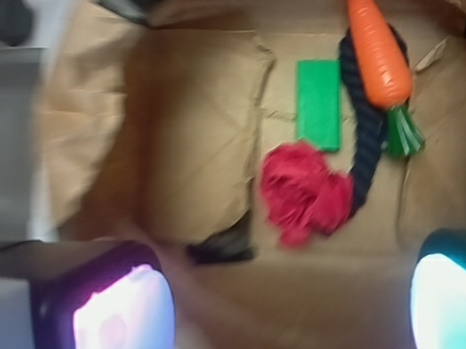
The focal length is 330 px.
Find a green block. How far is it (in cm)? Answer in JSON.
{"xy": [317, 76], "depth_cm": 22.9}
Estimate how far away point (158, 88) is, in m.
0.25
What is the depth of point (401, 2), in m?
0.24
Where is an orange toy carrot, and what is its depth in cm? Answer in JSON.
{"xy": [387, 78], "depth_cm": 20.3}
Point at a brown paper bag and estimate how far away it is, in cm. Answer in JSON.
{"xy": [162, 119], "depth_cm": 24.5}
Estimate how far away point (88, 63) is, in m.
0.15
